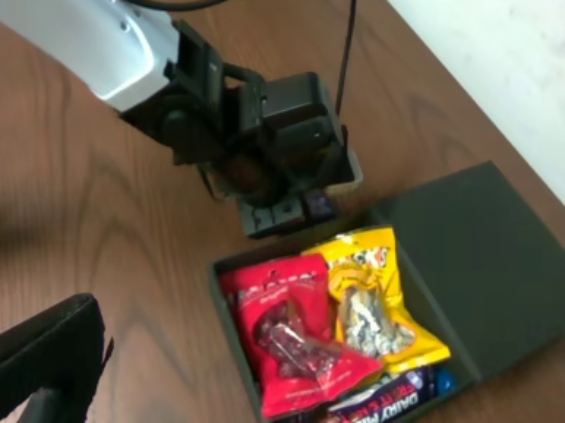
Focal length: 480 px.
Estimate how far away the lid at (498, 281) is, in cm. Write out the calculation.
True span ≈ 19.9 cm
Opposite edges: (436, 181), (540, 347)
Span in pixels = √((540 − 436)² + (347 − 181)²) = 196 px
Depth = focal length × true span ÷ span in pixels = 480 × 19.9 ÷ 196 = 48.7 cm
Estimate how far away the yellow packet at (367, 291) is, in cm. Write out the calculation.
True span ≈ 14.5 cm
Opposite edges: (341, 235), (405, 371)
Span in pixels = √((405 − 341)² + (371 − 235)²) = 150 px
Depth = focal length × true span ÷ span in pixels = 480 × 14.5 ÷ 150 = 46.4 cm
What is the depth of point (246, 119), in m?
0.38
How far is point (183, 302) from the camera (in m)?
0.50
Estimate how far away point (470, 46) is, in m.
0.81
